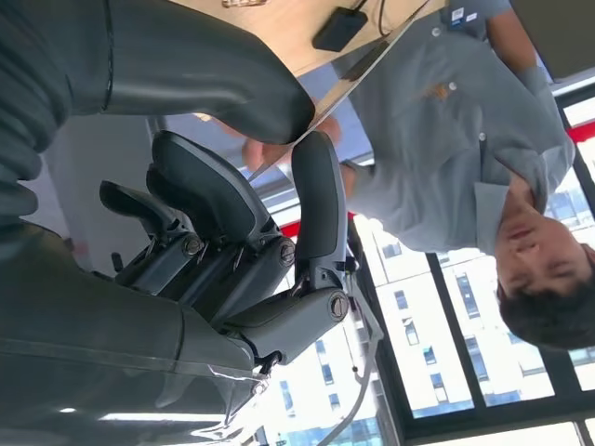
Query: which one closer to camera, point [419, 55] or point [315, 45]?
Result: Measured from the camera, the closer of point [419, 55] and point [315, 45] is point [315, 45].
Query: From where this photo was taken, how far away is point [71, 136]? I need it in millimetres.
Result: Point [71, 136] lies at roughly 1065 millimetres from the camera.
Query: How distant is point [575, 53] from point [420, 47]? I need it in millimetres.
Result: As the crow flies, point [420, 47] to point [575, 53] is 544 millimetres.
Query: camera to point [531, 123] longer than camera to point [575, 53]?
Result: Yep.
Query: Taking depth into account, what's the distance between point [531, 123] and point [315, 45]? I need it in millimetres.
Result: Point [531, 123] and point [315, 45] sit about 474 millimetres from each other.
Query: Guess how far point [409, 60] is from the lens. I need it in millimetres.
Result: Judging by eye, point [409, 60] is 809 millimetres from the camera.
